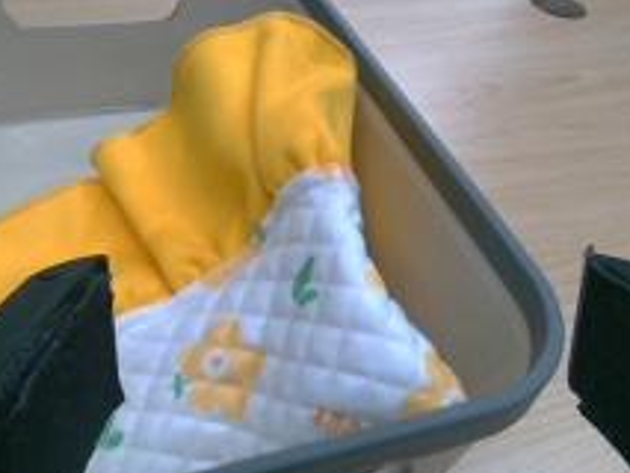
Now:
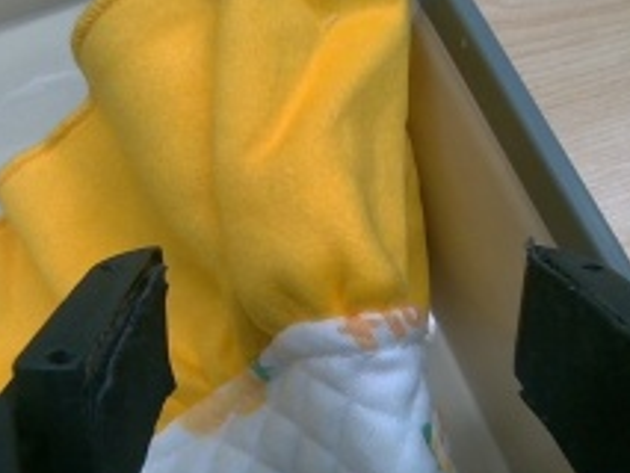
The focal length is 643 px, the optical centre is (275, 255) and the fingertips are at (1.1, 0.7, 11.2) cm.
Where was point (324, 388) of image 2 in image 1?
[305, 209]
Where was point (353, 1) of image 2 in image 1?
[327, 63]
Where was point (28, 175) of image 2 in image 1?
[117, 147]
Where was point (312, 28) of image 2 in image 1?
[307, 66]
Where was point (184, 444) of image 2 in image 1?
[200, 295]
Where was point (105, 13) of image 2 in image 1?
[194, 47]
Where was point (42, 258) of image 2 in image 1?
[119, 189]
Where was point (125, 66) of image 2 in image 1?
[204, 70]
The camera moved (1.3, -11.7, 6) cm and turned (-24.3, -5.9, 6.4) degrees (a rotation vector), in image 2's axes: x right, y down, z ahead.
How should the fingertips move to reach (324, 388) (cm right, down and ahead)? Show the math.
Match in image 1: (305, 209)
Lens distortion: small
Without the rotation = (305, 209) rotated by (24.3, 5.9, -6.4) degrees = (358, -102)
Parallax in y = -102 - 388 = -490 px
Pixels from centre = -102 - 255 = -357 px
Depth = (focal length · move down - pixels from centre · move ahead) / parallax = (643 · (-11.7) - (-357) · 6) / (-490) = (-7523.1 - (-2142)) / (-490) = -5381.1 / (-490) = 11.0 cm
Right of the camera = (x - centre x) · depth / focal length = (324 - 275) · 11.0 / 643 = 0.8 cm
Down from the camera = (y - centre y) · depth / focal length = (388 - 255) · 11.0 / 643 = 2.3 cm
Offset = (right, down, depth) - fingertips = (0.8, 2.3, 11.0) - (1.1, 0.7, 11.2) = (-0.3, 1.6, -0.2) cm
If I closed now, would that point be between the fingertips? maybe
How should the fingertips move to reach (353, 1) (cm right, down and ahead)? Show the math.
Match in image 1: (327, 63)
Lens distortion: small
Without the rotation = (327, 63) rotated by (24.3, 5.9, -6.4) degrees = (372, -319)
Parallax in y = -319 - 1 = -320 px
Pixels from centre = -319 - 255 = -574 px
Depth = (focal length · move down - pixels from centre · move ahead) / parallax = (643 · (-11.7) - (-574) · 6) / (-320) = (-7523.1 - (-3444)) / (-320) = -4079.1 / (-320) = 12.7 cm
Right of the camera = (x - centre x) · depth / focal length = (353 - 275) · 12.7 / 643 = 1.5 cm
Down from the camera = (y - centre y) · depth / focal length = (1 - 255) · 12.7 / 643 = -5.0 cm
Offset = (right, down, depth) - fingertips = (1.5, -5.0, 12.7) - (1.1, 0.7, 11.2) = (0.4, -5.7, 1.5) cm
If I closed now, would that point be between the fingertips? no
